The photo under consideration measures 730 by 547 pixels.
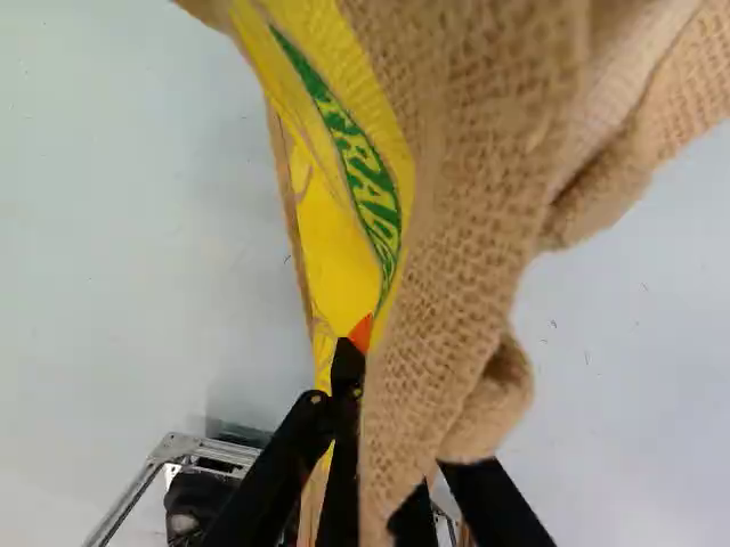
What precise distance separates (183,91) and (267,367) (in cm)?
43.8

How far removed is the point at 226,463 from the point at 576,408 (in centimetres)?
67.1

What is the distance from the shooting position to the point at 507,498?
0.086m

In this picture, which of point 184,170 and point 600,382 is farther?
point 600,382

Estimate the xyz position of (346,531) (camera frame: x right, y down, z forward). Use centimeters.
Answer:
(-0.9, 7.3, 7.9)

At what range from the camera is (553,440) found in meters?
0.564

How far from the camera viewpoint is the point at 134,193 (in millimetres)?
398

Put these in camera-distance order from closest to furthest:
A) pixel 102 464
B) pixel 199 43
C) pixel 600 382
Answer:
pixel 199 43 → pixel 600 382 → pixel 102 464

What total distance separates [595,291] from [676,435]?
1.462 feet

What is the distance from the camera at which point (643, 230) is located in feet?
1.360

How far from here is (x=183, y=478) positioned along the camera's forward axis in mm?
457

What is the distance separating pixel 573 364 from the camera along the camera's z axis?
0.500 m

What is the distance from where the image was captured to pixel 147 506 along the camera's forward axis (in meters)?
0.646

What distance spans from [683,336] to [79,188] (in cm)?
103.8

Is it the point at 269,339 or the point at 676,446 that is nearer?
the point at 269,339

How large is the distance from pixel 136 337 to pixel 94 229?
0.194 metres

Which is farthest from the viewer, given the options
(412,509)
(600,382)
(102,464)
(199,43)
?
(102,464)

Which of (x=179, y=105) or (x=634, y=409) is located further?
(x=634, y=409)

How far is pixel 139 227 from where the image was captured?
0.415m

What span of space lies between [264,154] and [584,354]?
63.1 centimetres

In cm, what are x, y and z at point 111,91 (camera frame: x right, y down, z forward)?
(-35.6, -26.0, 35.2)

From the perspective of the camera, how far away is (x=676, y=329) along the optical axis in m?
0.475

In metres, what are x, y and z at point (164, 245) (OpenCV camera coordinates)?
(-0.332, -0.061, 0.425)
